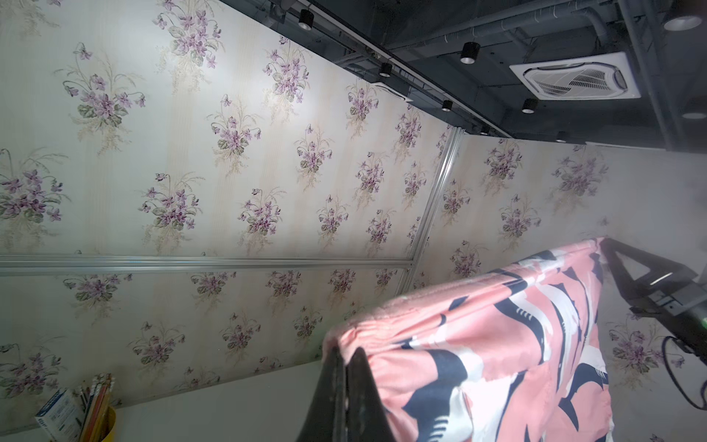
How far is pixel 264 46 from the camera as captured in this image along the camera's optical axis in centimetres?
58.4

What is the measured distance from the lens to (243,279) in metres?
0.749

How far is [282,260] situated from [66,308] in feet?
1.588

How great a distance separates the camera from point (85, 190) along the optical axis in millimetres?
501

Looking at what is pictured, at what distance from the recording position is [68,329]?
0.561 metres

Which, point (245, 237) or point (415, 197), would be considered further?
point (415, 197)

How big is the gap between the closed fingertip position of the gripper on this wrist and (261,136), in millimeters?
647

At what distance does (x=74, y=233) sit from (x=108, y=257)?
0.073m

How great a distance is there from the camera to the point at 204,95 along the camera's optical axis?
552 mm

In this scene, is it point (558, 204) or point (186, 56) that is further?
point (558, 204)

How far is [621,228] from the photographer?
62.6cm

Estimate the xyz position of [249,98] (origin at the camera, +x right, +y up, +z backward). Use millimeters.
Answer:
(-246, 271, -600)

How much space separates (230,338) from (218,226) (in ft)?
1.152

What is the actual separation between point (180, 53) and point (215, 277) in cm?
51.4

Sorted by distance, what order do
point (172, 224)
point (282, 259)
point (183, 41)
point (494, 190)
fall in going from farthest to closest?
point (494, 190) → point (282, 259) → point (172, 224) → point (183, 41)

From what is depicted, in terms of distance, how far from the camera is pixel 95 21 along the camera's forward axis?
0.434m

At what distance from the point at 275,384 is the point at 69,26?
0.932m

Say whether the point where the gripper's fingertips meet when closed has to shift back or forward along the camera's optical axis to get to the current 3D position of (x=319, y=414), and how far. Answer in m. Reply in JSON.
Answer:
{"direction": "back", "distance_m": 0.032}

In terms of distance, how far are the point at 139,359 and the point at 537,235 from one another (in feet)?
3.901

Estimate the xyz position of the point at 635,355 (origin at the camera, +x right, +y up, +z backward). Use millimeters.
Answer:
(666, -301, -576)

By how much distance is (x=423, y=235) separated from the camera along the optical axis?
1088 mm

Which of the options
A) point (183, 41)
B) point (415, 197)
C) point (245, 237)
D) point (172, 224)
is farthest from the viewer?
point (415, 197)

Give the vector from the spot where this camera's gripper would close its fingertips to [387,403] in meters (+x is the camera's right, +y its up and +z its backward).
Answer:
(0.018, -0.033, -0.024)

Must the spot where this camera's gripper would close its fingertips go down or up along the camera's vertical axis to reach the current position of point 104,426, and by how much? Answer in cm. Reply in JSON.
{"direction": "down", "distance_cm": 35.3}

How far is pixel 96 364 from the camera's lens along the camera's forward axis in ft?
1.989

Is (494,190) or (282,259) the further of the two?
(494,190)

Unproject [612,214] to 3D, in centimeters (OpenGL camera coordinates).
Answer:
(68.1, 1.0, -64.1)
